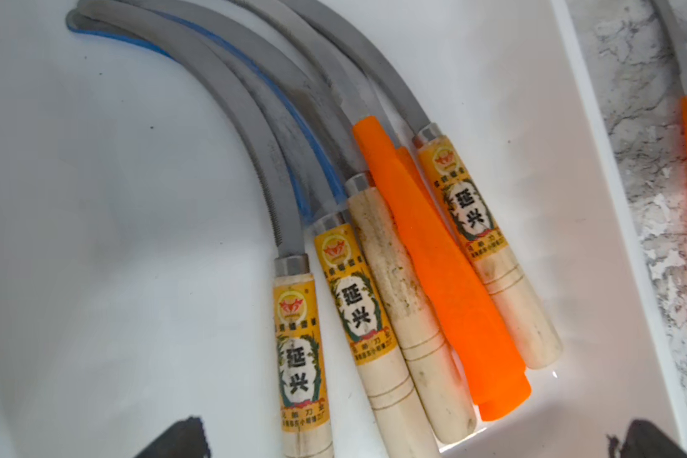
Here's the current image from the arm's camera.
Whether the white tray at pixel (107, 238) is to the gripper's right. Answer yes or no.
No

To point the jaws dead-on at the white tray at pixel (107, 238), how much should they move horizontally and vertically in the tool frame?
The in-plane displacement from the gripper axis to the white tray at pixel (107, 238) amounts to 0.145 metres left and 0.022 metres down.

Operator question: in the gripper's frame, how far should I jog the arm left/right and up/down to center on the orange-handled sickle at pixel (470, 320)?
It's 0.033 metres right and 0.053 metres down in the gripper's frame.

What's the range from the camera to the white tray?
It's about 0.207 metres away.

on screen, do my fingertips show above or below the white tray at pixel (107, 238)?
The fingertips appear below the white tray at pixel (107, 238) in the camera image.

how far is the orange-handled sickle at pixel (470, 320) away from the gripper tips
Something like 0.113 metres.

